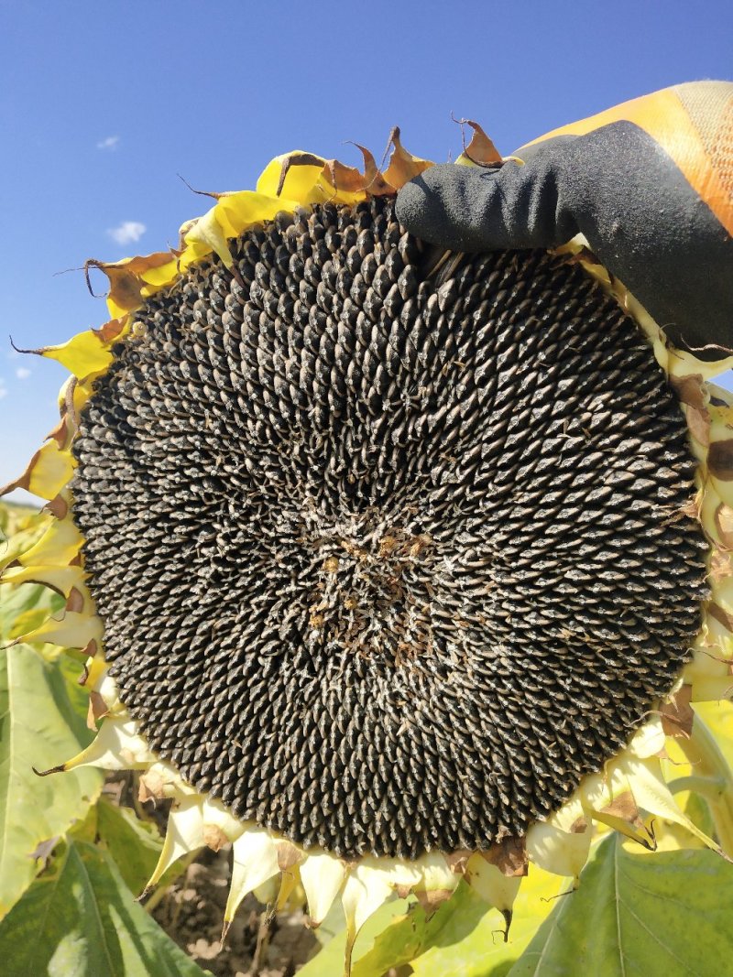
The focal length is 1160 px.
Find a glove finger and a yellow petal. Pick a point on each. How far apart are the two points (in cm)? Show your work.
Glove finger: pixel (486, 207), depth ≈ 35.1 cm
Yellow petal: pixel (362, 901), depth ≈ 42.3 cm
Difference across the image ≈ 23.9 cm
Depth difference = 42.3 − 35.1 = 7.2 cm
Distance = √(difference across the image² + depth difference²) = √(23.9² + 7.2²) = 25.0 cm
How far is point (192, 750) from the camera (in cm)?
43.5
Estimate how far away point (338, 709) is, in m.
0.398
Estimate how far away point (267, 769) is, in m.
0.417
